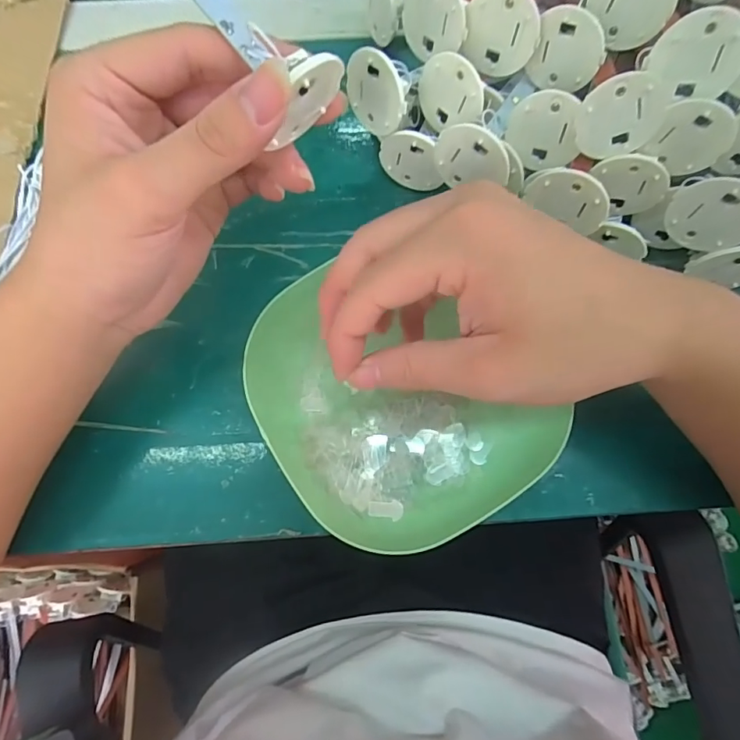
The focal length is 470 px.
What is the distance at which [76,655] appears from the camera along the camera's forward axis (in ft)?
1.203

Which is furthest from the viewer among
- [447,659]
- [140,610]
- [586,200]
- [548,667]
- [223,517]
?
[140,610]

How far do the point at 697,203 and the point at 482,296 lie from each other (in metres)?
0.149

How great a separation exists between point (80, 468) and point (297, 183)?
0.182 metres

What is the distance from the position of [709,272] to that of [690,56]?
0.339 ft

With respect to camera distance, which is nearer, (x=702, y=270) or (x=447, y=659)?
(x=702, y=270)

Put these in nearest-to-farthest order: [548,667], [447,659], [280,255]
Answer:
1. [280,255]
2. [447,659]
3. [548,667]

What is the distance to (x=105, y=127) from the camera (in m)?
0.155

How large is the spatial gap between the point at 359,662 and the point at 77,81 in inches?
14.66

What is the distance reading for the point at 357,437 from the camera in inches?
9.52

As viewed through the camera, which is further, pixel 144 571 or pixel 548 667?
pixel 144 571

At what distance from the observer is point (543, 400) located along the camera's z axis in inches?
6.54

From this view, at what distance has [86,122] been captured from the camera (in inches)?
6.05

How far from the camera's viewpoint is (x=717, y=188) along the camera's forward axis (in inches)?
8.50

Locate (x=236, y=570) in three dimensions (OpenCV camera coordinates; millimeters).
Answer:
(-136, 205, 482)

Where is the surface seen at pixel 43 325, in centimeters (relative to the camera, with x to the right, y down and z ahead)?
(-11.6, -1.6, 16.8)

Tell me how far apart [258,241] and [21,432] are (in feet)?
0.491

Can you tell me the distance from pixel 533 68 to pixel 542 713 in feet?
1.284

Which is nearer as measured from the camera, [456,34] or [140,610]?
[456,34]

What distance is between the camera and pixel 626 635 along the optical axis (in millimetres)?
824

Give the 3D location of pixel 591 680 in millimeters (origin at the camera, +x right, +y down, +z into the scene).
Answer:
(177, 248, 377)

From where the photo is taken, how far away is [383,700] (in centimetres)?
31.9

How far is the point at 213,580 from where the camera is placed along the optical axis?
1.557 ft
